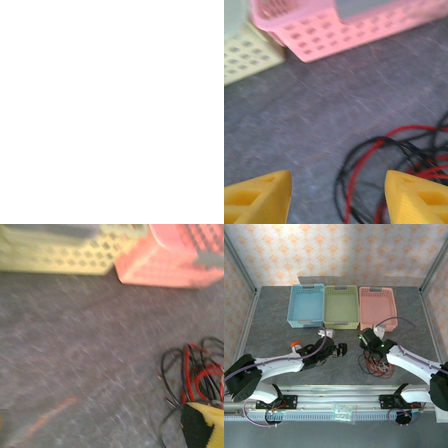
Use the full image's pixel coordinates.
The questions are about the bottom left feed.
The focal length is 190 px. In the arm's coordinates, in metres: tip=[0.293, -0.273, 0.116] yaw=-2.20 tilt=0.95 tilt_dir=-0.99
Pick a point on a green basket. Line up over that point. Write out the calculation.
Green basket: at (30, 253)
Spot straight below the gripper: (42, 420)
Offset right in the image ≈ -0.034 m
Offset up in the image ≈ 0.153 m
Image right, in the arm's axes = (cos(yaw), sin(yaw)) = (cos(-2.20), sin(-2.20)) = (-0.589, -0.808)
Image up, in the arm's axes = (-sin(yaw), cos(yaw)) = (0.808, -0.589)
Move = offset right × image right + offset up × image up = -0.034 × (-0.589, -0.808) + 0.153 × (0.808, -0.589) = (0.144, -0.063) m
Goal = tip + move = (0.293, -0.273) + (0.144, -0.063) = (0.437, -0.336) m
Distance to move = √(0.144² + (-0.063)²) = 0.157 m
Lined up to begin with (within 0.02 m)? 0.157 ≥ 0.02, so no
